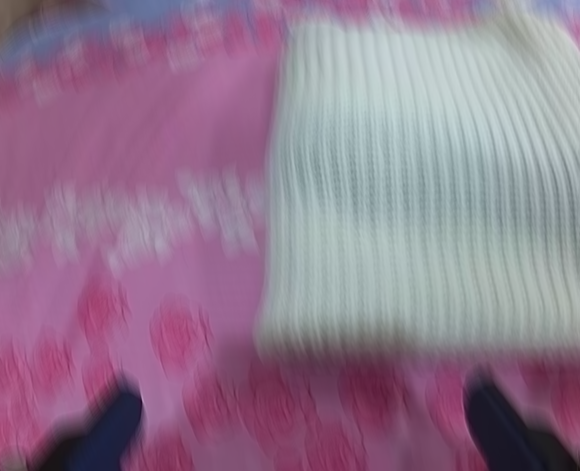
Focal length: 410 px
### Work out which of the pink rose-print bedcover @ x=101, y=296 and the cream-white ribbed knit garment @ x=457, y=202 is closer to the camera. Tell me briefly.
The cream-white ribbed knit garment is in front.

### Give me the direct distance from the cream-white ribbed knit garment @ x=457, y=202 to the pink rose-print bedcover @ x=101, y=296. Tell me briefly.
Best guess: 0.220 meters.

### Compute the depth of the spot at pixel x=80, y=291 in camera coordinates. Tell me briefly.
Approximately 0.251 meters.

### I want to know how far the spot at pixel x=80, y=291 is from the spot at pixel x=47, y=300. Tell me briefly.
roughly 0.030 meters

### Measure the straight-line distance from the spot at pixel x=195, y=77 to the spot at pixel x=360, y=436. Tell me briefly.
The distance is about 0.336 meters.

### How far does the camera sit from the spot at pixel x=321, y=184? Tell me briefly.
About 0.203 meters.

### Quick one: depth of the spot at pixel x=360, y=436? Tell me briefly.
I'd estimate 0.184 meters.

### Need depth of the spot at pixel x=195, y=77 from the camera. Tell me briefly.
It's about 0.371 meters away.

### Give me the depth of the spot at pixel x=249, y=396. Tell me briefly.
Around 0.204 meters.

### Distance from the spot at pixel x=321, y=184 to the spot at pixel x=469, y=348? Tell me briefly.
0.105 meters or so.

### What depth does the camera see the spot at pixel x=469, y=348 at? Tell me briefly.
Maybe 0.171 meters.

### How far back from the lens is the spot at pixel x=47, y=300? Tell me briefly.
About 0.252 meters.

